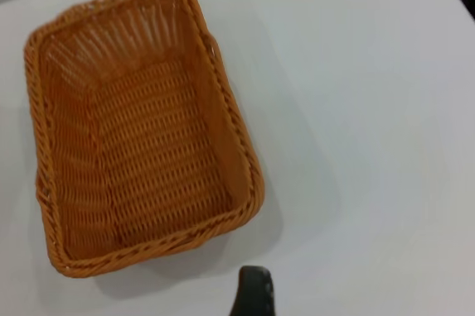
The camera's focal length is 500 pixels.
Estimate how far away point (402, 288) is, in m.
0.44
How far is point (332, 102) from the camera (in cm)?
53.2
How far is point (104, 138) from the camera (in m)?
0.57
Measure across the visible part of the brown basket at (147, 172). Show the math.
Real size ≈ 19.3 cm
Opposite edges: (37, 153), (233, 98)
Size in the image = √((233 − 37)² + (153 − 98)²) = 204 px
